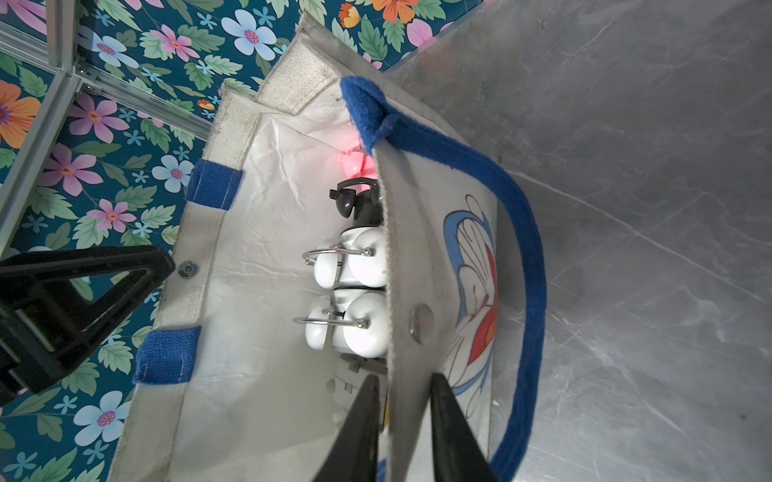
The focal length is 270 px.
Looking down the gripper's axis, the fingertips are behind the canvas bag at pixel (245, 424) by 7.6cm.
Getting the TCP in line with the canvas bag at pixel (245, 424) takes 13.4cm left and 15.3cm down.
